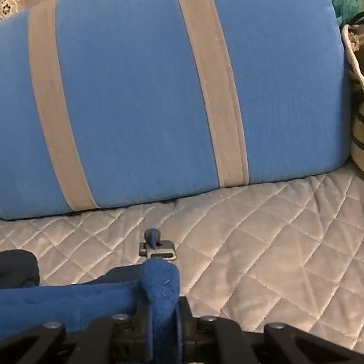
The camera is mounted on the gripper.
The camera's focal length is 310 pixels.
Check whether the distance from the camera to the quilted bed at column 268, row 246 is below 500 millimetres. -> Yes
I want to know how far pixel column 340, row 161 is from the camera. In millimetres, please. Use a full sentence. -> From the lens, pixel column 340, row 161 is about 435 millimetres away.
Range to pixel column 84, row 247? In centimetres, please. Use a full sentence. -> The range from the camera to pixel column 84, row 247 is 43.2 centimetres.
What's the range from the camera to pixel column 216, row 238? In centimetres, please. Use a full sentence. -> From the viewpoint of this photo, pixel column 216, row 238 is 37.0 centimetres away.
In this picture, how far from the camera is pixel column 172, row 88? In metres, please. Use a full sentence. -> From where the picture was taken, pixel column 172, row 88 is about 0.394 metres away.
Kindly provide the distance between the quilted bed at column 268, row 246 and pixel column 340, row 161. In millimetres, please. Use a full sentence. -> Between the quilted bed at column 268, row 246 and pixel column 340, row 161, the distance is 199 millimetres.
